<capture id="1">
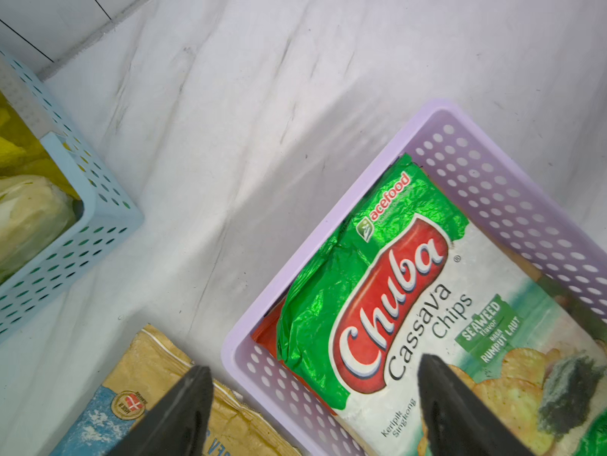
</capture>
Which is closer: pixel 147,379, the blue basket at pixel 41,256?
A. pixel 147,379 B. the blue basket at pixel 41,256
B. the blue basket at pixel 41,256
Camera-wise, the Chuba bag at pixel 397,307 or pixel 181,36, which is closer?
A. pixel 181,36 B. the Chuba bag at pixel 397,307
B. the Chuba bag at pixel 397,307
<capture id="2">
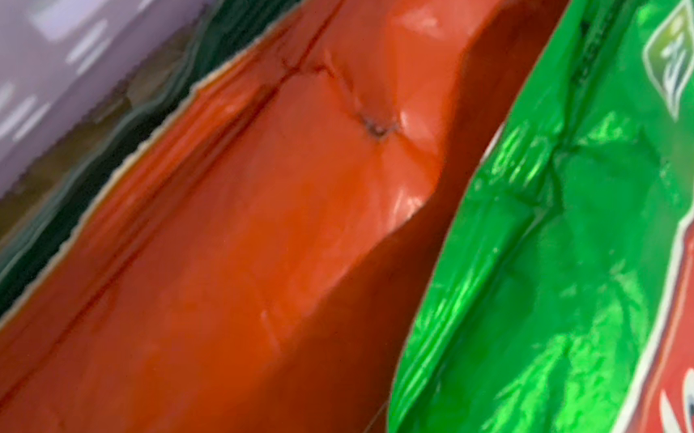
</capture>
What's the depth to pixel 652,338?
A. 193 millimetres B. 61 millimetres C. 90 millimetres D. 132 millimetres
C. 90 millimetres
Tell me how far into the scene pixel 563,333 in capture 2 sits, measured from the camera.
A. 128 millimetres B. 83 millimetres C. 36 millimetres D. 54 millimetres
B. 83 millimetres
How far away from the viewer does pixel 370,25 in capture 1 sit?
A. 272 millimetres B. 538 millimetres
A. 272 millimetres
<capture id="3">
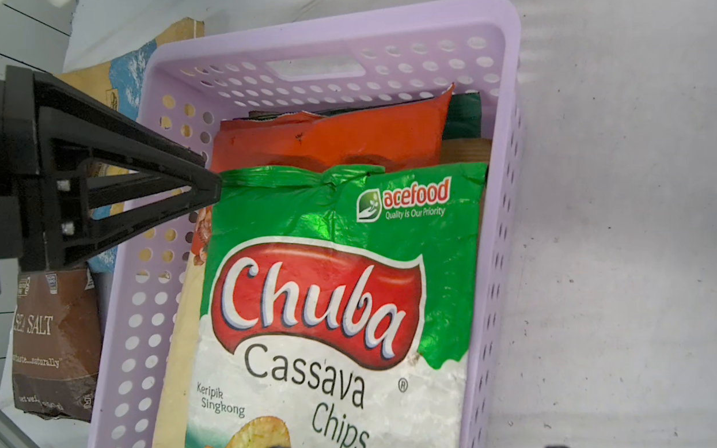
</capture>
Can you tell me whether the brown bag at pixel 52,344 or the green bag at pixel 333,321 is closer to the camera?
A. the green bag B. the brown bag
A. the green bag
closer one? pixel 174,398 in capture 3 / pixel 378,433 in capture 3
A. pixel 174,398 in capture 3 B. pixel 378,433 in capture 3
B. pixel 378,433 in capture 3
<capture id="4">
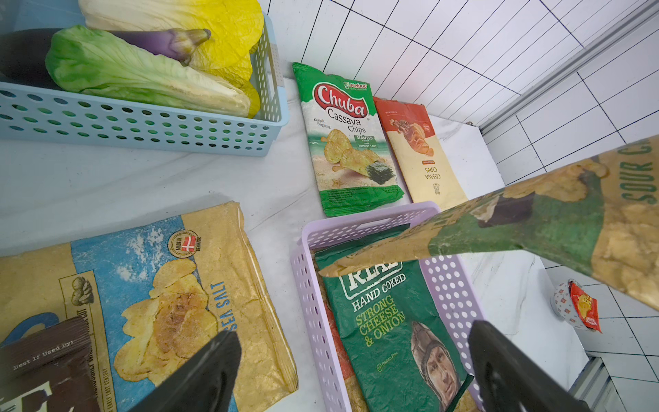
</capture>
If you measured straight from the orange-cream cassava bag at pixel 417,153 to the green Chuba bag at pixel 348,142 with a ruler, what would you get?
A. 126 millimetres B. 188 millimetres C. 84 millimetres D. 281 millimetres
B. 188 millimetres
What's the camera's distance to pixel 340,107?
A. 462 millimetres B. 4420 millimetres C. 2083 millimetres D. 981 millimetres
A. 462 millimetres
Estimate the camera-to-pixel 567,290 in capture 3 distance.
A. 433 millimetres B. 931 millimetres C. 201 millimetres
C. 201 millimetres
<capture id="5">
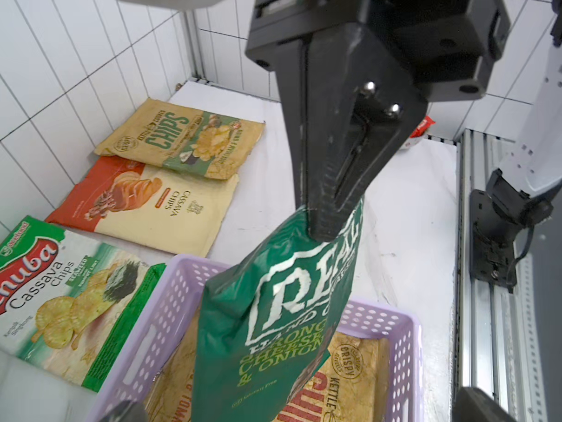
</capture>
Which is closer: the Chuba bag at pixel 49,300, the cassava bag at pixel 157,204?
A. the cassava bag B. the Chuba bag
B. the Chuba bag
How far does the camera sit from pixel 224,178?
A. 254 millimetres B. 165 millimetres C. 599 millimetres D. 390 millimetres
C. 599 millimetres
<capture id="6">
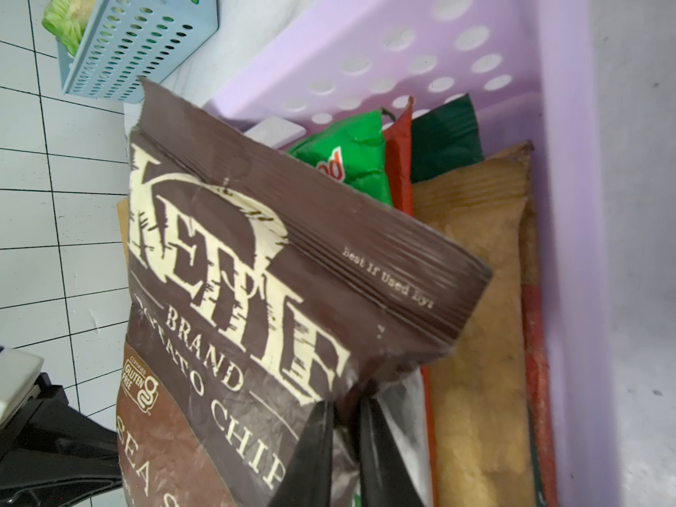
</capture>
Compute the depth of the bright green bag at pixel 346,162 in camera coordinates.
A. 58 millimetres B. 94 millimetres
B. 94 millimetres
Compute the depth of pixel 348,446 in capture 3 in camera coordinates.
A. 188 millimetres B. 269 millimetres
A. 188 millimetres
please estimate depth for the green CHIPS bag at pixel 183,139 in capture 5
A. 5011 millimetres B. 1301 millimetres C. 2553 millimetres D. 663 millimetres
D. 663 millimetres
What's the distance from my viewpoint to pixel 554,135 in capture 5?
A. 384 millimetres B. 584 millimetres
A. 384 millimetres
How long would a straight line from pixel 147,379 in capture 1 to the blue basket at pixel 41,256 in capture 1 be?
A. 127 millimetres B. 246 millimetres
A. 127 millimetres
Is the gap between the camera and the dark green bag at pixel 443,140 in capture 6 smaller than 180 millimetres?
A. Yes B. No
A. Yes
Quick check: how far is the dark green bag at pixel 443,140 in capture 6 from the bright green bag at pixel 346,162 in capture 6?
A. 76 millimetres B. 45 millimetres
B. 45 millimetres
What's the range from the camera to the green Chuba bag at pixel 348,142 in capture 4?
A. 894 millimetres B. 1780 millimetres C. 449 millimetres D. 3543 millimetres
C. 449 millimetres
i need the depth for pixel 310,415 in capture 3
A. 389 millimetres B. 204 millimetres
B. 204 millimetres
